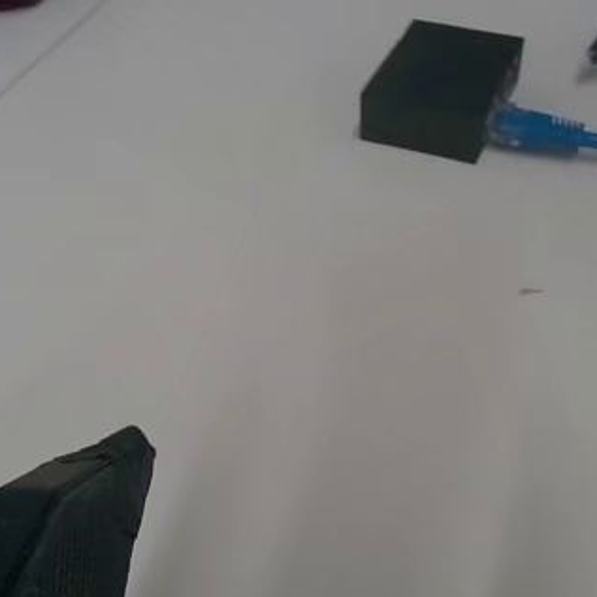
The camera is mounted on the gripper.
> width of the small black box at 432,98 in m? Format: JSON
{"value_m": 0.045}
